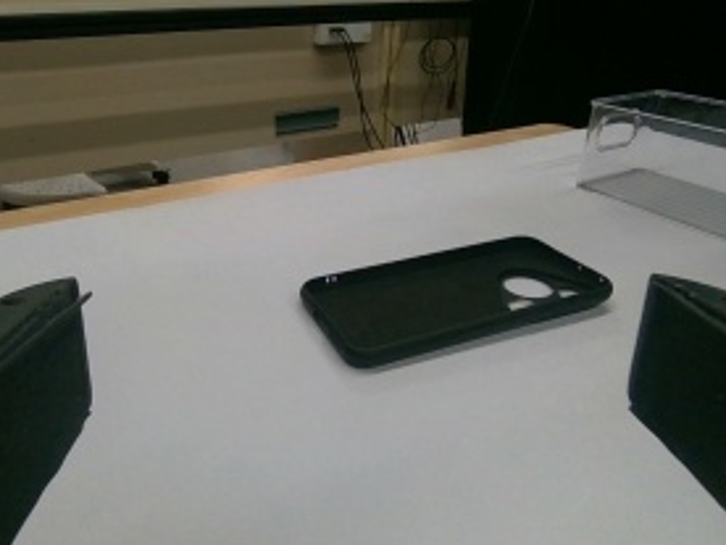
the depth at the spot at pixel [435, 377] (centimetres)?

27.4

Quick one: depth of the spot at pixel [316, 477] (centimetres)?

21.6

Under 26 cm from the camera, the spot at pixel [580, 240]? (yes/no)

No

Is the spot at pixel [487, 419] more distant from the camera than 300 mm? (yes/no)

No

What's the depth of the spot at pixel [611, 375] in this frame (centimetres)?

28.4

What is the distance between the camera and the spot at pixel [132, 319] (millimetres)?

301

